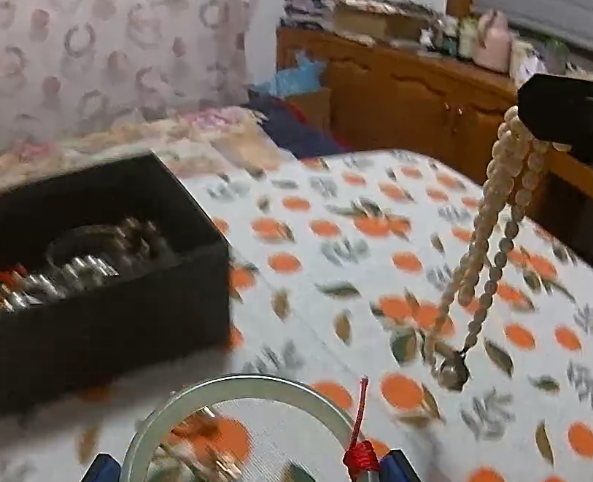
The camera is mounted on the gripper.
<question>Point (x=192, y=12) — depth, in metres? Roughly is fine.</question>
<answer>1.87 metres or so.</answer>
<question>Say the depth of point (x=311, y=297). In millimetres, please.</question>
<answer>It's 251 millimetres away.</answer>
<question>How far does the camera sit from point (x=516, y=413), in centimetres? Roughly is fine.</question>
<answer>Roughly 19 centimetres.</answer>
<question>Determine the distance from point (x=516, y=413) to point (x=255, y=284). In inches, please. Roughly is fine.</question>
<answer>Just about 6 inches.</answer>
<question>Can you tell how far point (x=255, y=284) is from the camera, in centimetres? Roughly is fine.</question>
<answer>26 centimetres.</answer>
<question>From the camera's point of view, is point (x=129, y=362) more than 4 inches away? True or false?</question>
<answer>true</answer>
